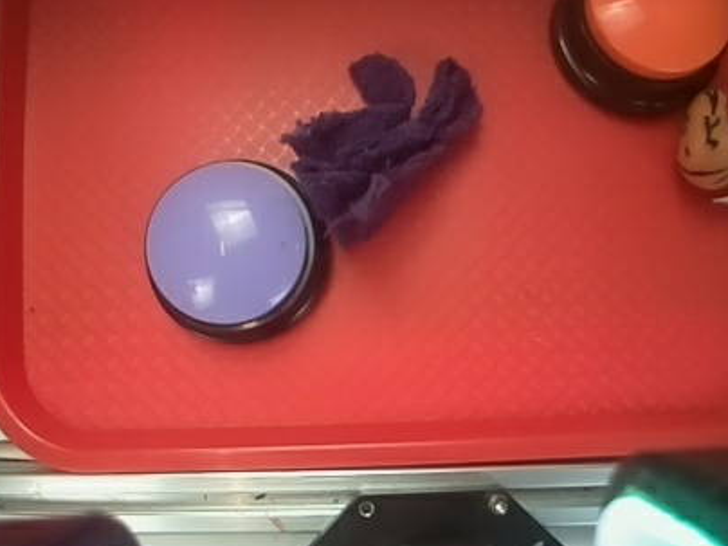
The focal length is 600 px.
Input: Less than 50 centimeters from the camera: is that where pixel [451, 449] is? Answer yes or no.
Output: yes
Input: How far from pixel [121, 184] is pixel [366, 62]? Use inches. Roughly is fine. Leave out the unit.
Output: 5
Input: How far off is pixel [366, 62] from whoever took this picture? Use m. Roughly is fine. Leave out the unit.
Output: 0.29
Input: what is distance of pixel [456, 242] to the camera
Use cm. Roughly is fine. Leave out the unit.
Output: 29
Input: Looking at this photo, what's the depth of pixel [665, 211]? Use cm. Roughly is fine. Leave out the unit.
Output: 29
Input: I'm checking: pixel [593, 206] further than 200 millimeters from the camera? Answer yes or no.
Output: yes
